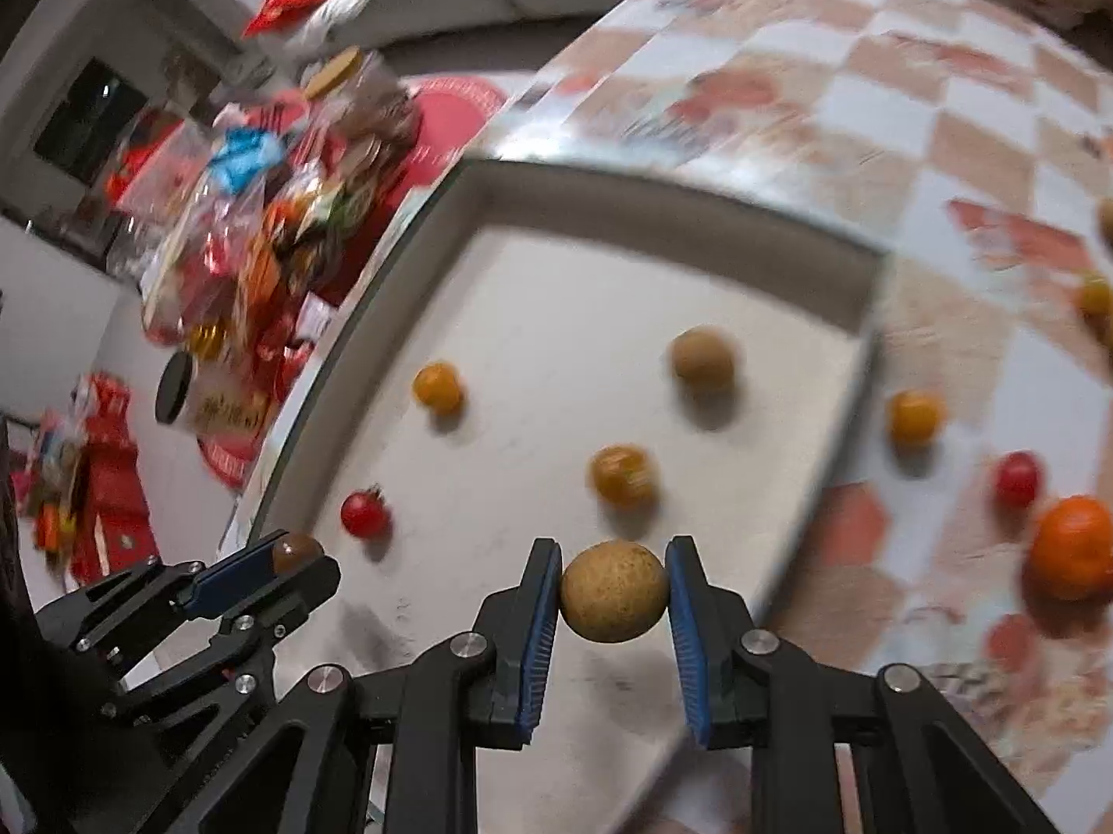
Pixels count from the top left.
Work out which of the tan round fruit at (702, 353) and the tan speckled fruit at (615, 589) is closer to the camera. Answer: The tan speckled fruit.
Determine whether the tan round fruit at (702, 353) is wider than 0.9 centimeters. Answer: Yes.
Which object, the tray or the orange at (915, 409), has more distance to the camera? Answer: The tray.
